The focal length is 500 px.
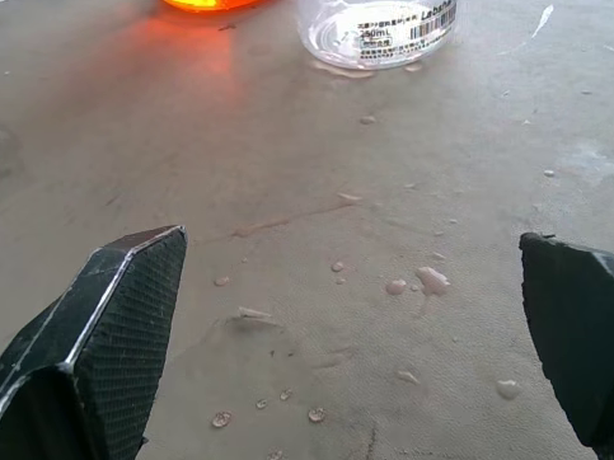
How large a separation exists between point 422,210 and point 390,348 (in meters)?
0.046

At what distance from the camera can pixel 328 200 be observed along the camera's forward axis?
0.524 ft

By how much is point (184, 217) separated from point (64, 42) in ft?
0.578

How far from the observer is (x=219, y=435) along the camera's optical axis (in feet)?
0.378

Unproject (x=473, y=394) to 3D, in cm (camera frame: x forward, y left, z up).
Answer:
(11.1, -3.6, -3.6)

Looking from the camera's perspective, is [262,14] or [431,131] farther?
[262,14]

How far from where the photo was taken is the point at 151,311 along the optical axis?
8.4 cm

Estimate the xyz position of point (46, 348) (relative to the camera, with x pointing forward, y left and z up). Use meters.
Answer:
(0.062, 0.032, -0.015)

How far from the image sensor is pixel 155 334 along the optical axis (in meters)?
0.086

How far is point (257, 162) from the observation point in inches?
7.04

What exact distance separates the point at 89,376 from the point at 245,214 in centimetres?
10.2

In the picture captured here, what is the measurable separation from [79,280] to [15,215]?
0.131 m

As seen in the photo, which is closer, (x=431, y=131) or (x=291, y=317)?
(x=291, y=317)

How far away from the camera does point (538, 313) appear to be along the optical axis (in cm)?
9.4

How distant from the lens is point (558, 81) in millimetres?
181

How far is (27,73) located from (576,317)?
276 mm

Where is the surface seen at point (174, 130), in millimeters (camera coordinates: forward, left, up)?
(201, 52, 39)

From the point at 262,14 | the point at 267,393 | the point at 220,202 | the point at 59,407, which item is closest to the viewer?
the point at 59,407

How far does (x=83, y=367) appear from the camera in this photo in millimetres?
62

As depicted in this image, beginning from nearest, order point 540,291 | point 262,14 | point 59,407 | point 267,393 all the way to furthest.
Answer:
point 59,407 < point 540,291 < point 267,393 < point 262,14

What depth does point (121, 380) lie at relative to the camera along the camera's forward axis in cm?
7.1

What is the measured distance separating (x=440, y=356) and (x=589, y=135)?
0.301 feet

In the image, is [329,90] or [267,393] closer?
[267,393]
